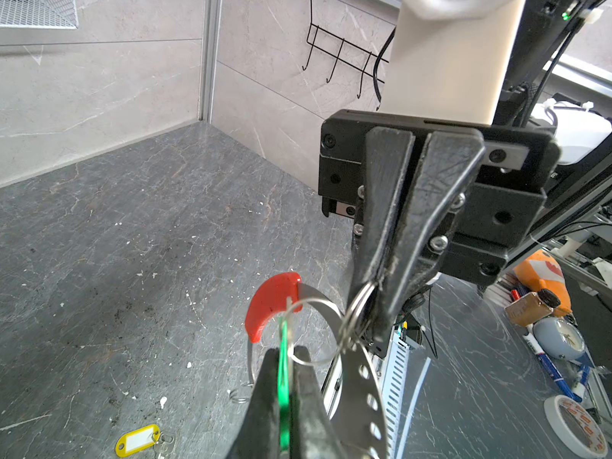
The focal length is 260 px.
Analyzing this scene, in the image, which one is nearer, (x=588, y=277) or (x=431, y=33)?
(x=431, y=33)

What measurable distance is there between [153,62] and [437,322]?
943 millimetres

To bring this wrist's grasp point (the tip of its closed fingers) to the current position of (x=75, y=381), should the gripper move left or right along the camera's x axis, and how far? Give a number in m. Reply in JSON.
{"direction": "left", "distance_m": 0.305}

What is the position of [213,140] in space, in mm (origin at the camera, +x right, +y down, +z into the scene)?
(-305, -272, 810)

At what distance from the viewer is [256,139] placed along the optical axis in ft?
2.918

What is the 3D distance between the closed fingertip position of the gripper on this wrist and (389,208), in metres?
0.066

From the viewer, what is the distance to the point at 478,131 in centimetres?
11.1

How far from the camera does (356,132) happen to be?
0.127m

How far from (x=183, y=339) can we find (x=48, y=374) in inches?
6.65

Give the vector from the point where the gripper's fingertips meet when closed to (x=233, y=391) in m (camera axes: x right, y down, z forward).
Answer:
(-0.103, 0.183, 0.298)

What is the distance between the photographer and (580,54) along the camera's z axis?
1.630 feet

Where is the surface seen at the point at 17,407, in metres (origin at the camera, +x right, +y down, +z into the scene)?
(-0.356, 0.204, 0.299)

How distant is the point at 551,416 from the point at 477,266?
2.192ft

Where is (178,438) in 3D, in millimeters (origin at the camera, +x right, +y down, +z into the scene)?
(-170, 257, 339)

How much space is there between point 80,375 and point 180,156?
53.2 centimetres

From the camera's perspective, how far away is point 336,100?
0.717m

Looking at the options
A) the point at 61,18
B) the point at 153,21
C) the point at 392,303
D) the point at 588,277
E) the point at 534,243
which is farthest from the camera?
the point at 588,277

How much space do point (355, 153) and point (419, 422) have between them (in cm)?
50.8

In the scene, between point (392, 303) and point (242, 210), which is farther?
point (242, 210)

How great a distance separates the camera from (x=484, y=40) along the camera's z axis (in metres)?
0.101

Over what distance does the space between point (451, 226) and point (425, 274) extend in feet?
0.073

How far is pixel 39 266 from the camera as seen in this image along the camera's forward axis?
40.1cm

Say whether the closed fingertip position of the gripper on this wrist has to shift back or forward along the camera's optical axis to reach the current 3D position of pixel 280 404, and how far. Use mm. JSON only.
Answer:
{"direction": "back", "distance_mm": 24}

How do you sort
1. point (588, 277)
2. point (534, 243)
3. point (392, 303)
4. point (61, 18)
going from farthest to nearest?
point (588, 277), point (534, 243), point (61, 18), point (392, 303)

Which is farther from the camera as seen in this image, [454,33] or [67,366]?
[67,366]

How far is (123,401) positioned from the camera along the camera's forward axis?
13.38 inches

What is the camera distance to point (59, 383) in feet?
1.067
